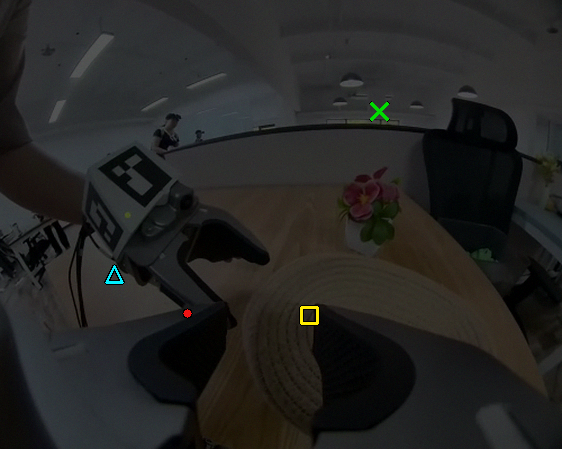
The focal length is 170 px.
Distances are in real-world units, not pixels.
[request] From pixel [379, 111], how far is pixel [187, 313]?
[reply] 693.4 cm
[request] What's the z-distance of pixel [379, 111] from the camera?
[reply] 474.4 cm
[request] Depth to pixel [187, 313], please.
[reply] 7.2 cm
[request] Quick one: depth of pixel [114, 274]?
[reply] 29.3 cm
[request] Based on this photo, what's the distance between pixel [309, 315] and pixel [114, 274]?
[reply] 45.5 cm
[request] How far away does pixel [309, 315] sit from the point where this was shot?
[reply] 14.1 cm
